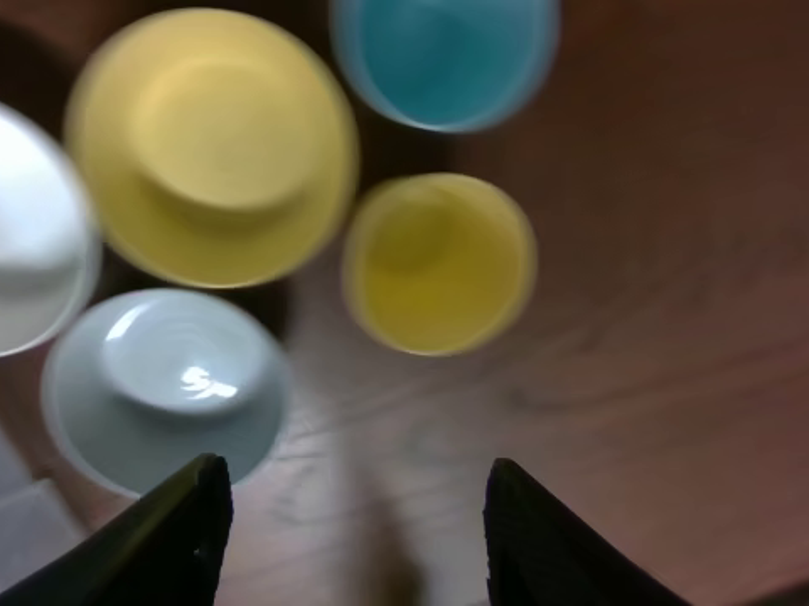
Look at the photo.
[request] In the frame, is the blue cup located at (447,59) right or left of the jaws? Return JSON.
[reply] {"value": "right"}
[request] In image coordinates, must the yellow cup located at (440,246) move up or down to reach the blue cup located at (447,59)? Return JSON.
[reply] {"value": "up"}
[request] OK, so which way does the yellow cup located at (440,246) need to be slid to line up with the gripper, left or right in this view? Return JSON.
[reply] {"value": "left"}
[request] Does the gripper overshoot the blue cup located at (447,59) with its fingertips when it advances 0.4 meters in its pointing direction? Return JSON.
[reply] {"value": true}
